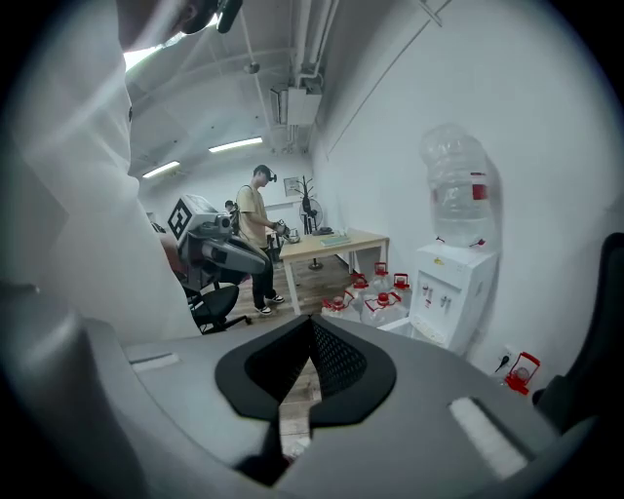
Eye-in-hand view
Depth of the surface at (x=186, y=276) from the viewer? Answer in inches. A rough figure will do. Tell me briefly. The surface at (x=186, y=276) appears at a camera distance of 8 inches.
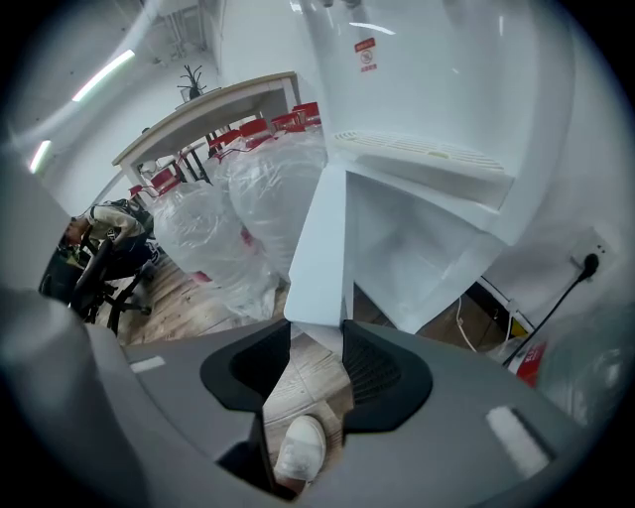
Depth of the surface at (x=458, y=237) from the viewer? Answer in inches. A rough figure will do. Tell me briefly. The surface at (x=458, y=237) appears at a camera distance of 5 inches.
